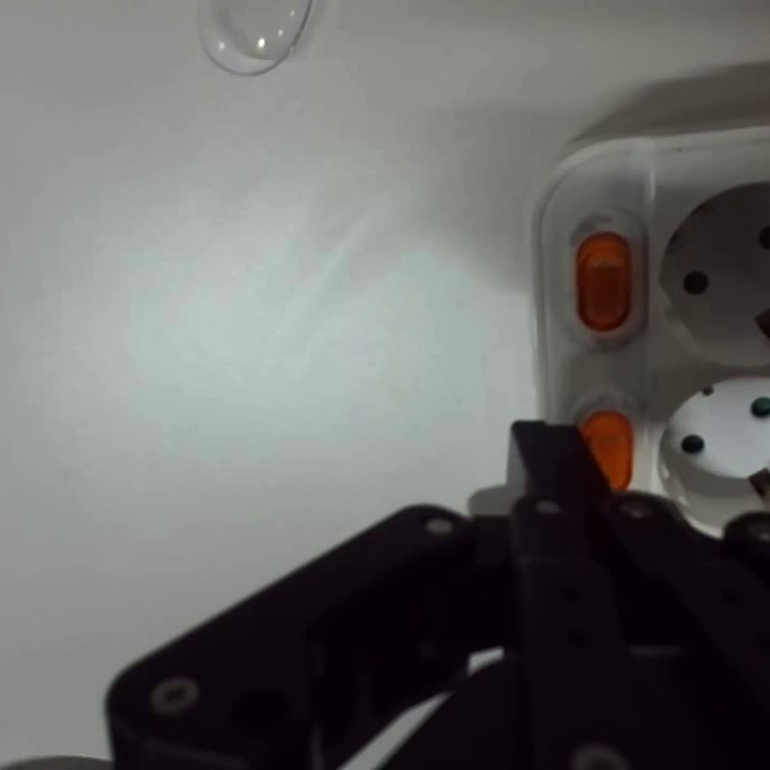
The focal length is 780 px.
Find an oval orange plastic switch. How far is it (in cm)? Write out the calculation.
Location: (605, 429)
Endpoints: (597, 412), (630, 477)
Size in the image = √((630 − 597)² + (477 − 412)²) = 73 px
Physical size ≈ 1.8 cm
Distance = focal length × physical size ÷ size in the image = 780 × 1.8 ÷ 73 = 19.2 cm
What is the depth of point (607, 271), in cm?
17.2
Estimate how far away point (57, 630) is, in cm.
29.2
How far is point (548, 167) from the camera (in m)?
0.204
